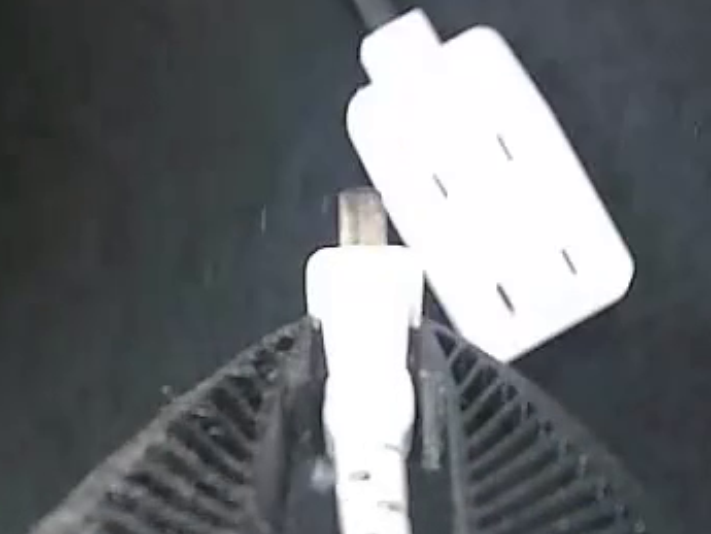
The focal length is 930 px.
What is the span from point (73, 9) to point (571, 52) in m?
0.086

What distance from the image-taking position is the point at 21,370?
170mm

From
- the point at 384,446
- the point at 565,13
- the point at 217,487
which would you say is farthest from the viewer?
the point at 565,13

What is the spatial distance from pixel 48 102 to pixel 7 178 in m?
0.015

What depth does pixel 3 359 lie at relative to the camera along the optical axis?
16.9cm

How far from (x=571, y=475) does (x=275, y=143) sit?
87 millimetres

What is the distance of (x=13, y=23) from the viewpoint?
0.161m

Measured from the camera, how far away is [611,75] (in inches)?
6.36

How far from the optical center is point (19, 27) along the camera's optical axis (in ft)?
0.528

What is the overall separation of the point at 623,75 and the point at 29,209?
0.106 metres

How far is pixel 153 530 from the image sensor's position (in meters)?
0.093

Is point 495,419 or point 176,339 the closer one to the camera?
point 495,419

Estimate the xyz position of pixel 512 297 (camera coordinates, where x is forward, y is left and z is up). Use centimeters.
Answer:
(15.4, -2.6, -0.5)

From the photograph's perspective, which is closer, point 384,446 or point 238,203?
point 384,446

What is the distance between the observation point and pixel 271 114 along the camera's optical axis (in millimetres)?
163

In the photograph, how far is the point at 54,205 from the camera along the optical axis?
165mm

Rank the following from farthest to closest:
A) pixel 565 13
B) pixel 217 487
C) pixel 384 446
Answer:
pixel 565 13 > pixel 384 446 > pixel 217 487

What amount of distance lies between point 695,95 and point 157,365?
10.7cm

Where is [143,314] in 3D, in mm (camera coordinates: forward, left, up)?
(168, 37, -8)

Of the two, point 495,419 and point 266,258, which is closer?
point 495,419

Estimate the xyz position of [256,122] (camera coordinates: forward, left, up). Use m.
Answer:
(0.163, 0.017, 0.025)

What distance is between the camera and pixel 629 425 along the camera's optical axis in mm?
171

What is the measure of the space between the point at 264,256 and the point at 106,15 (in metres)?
0.049
